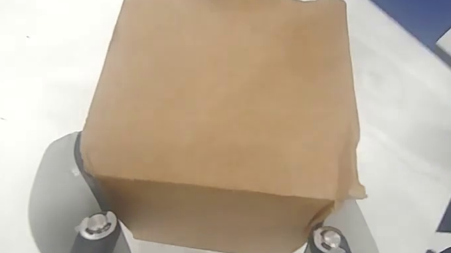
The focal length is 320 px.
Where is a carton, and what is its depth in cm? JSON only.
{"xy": [228, 97], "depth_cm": 8.9}
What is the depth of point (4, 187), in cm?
18.6
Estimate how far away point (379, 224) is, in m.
0.25
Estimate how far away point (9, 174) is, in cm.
19.0
